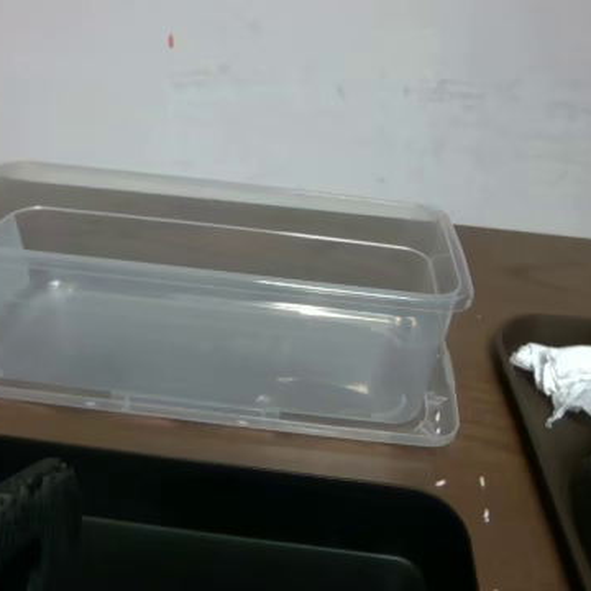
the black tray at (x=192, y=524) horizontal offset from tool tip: 6.3 cm left
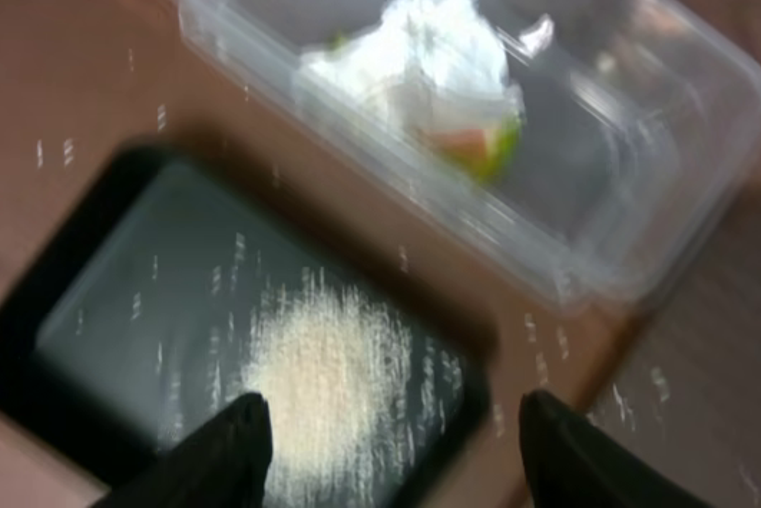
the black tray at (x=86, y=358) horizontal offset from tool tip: 20.0 cm left
